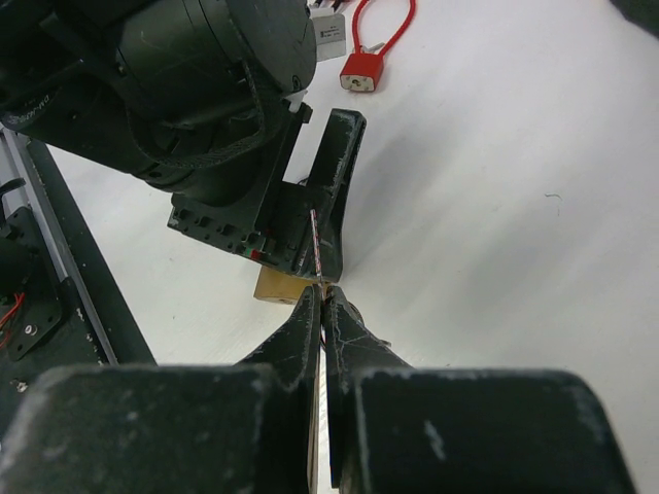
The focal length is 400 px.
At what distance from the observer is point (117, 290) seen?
15.32 inches

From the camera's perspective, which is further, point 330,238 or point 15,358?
point 15,358

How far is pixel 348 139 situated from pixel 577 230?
162mm

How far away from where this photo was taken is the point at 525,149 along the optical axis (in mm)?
294

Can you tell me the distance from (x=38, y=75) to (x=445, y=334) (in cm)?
24.6

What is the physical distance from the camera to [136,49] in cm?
12.2

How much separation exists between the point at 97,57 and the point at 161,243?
0.287m

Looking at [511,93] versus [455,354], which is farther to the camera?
[511,93]

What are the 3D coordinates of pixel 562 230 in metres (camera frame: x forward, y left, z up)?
(0.263, -0.154, 0.012)

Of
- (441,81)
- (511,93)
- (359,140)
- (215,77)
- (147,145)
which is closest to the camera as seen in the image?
(215,77)

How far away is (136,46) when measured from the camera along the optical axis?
4.78 inches

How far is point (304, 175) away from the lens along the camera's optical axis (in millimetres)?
360

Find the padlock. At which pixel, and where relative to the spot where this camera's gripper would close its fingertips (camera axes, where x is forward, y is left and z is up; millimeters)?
[273,286], offset (156, 41, -12)

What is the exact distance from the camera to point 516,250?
0.268 meters

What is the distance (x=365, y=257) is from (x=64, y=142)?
0.206 metres

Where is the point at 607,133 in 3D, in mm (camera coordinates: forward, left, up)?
(277, -194, 80)

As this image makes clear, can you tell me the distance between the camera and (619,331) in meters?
0.229

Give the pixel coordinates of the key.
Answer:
[316, 247]

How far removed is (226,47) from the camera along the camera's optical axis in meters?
0.117
